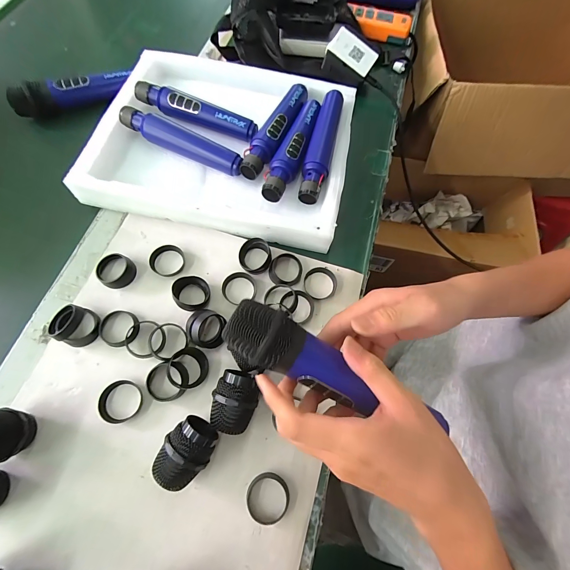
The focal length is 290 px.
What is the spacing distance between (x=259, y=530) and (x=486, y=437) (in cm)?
24.9

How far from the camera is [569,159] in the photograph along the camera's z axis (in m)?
0.647

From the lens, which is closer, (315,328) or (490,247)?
(315,328)

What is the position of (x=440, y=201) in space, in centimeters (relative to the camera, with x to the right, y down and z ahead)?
(41.4, -22.3, 78.7)

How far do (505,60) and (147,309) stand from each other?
1183mm

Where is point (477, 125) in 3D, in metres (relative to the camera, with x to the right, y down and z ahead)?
(0.396, -0.327, 0.607)

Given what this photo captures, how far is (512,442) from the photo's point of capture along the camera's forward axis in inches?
9.83

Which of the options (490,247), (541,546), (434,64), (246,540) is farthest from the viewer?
(490,247)

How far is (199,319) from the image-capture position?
0.346 meters

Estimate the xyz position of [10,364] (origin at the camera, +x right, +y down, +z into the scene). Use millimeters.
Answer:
(-319, 92, 343)

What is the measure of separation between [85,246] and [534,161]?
35.23 inches

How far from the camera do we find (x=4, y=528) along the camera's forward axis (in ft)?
0.930

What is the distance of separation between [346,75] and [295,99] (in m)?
0.130

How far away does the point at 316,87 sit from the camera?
0.479 metres

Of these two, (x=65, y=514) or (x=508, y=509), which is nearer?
(x=508, y=509)

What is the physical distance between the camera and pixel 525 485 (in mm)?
230

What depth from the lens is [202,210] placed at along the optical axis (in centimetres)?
38.5

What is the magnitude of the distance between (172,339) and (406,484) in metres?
0.280

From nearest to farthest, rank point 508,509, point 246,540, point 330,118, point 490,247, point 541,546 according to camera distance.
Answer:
point 541,546
point 508,509
point 246,540
point 330,118
point 490,247

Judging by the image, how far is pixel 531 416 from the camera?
23.4cm

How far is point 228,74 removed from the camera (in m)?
0.497

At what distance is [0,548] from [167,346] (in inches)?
8.97
